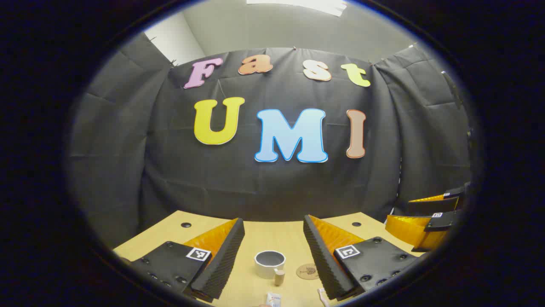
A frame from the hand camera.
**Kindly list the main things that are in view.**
Colourful letters, black cloth, wooden table, gripper fingers, small round object

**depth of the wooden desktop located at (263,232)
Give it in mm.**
roughly 582 mm

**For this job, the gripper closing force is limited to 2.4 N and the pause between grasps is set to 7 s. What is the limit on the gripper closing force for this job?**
The gripper closing force is limited to 2.4 N.

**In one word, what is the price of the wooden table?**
Unknown

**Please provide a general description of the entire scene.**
The photo is a wide, circular view over a light wooden surface, with two dark gripper fingers with orange parts reaching in from the lower left and right. Behind the surface hangs a black cloth bearing large colourful letters. A few small items, including a round one with a dark interior, lie between the fingers.

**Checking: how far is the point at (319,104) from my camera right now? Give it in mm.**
roughly 683 mm

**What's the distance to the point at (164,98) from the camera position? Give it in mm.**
roughly 675 mm

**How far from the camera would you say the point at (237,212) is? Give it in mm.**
roughly 670 mm

